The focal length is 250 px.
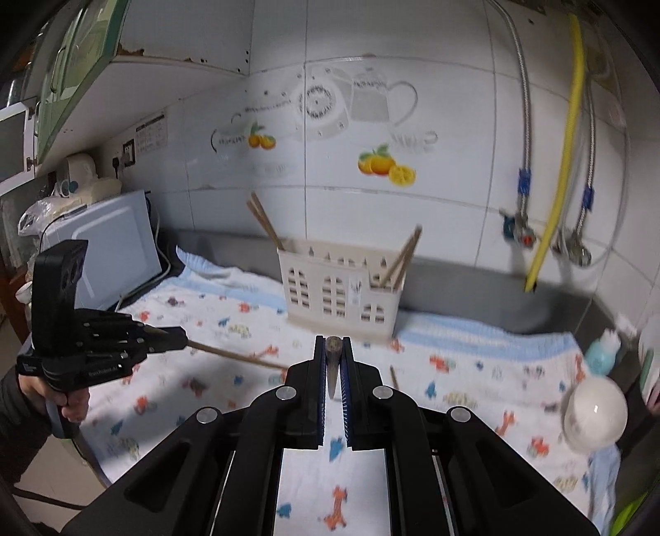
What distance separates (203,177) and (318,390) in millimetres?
592

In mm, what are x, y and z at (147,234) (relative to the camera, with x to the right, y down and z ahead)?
(-476, -120, 536)

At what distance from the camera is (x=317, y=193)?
1.481ft

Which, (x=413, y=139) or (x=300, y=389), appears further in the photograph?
(x=413, y=139)

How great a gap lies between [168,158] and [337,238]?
50.6cm

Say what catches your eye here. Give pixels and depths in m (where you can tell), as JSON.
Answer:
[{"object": "white appliance", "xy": [111, 251], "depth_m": 0.438}, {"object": "yellow hose", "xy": [564, 178]}]

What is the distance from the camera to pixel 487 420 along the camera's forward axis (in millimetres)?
255

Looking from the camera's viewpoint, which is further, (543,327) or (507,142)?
(543,327)

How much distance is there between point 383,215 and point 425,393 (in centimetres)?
29.9

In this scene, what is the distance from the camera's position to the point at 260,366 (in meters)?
0.359

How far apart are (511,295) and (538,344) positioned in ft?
0.373

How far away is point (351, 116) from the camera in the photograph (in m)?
0.362

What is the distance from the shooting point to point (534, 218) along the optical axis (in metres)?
0.327

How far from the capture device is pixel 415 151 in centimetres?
35.9

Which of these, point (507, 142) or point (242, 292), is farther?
point (242, 292)

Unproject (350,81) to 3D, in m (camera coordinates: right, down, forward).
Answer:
(0.036, -0.337, 0.330)

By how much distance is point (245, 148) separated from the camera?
17.63 inches

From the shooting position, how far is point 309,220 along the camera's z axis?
48.2cm
